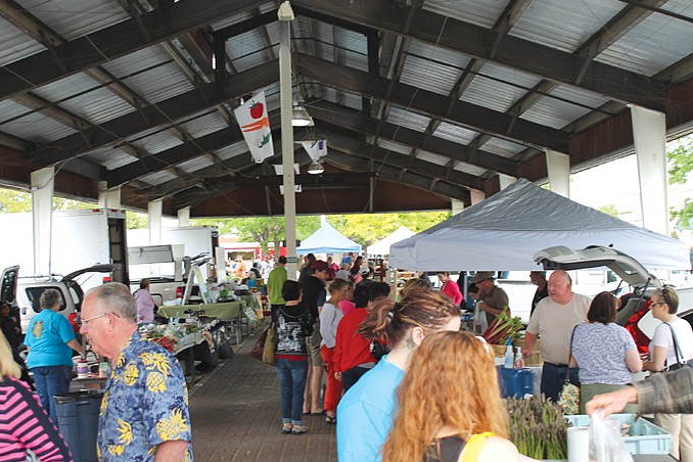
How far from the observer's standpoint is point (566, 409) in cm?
545

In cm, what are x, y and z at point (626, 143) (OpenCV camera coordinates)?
(536, -167, 1510)

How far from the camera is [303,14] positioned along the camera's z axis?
16.1 m

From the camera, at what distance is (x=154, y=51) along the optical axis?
15.4 metres

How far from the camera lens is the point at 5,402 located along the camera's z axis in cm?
318

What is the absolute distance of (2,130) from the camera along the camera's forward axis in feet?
54.5

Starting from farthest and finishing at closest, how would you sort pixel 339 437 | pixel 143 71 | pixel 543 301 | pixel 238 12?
1. pixel 143 71
2. pixel 238 12
3. pixel 543 301
4. pixel 339 437

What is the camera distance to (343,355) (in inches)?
301

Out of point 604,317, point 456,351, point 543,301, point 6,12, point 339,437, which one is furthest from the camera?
point 6,12

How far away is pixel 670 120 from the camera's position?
1260 centimetres

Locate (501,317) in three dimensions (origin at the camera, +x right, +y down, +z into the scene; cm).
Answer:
(164, 92, 836)

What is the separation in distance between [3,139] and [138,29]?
579 centimetres

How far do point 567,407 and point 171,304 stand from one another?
12.7m

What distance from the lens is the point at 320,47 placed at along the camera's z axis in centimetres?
1897

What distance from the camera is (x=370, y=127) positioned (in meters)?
23.2

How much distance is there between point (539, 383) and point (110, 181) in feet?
63.9

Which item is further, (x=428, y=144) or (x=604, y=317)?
(x=428, y=144)

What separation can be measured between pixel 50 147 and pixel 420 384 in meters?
17.5

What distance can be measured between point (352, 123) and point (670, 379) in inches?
830

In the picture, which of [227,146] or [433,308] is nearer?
[433,308]

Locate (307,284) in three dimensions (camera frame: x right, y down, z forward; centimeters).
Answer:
(-54, 74, 1083)

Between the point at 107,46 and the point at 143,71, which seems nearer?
the point at 107,46

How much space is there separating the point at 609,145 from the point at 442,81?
3.70m
